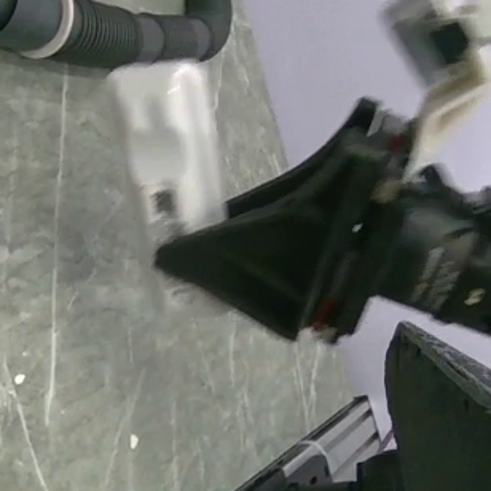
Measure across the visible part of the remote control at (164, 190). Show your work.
Actual size ≈ 4.5 cm
Endpoints: (131, 196), (222, 181)
Size in the image = √((222 − 131)² + (196 − 181)²) = 92 px
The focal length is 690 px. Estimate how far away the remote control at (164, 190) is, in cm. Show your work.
Distance = focal length × actual size / size in the image = 690 × 4.5 / 92 = 33.8 cm
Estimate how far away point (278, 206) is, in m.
0.300
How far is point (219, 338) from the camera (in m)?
0.601
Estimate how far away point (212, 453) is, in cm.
54.6
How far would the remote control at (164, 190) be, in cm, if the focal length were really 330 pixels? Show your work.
Distance = focal length × actual size / size in the image = 330 × 4.5 / 92 = 16.1 cm
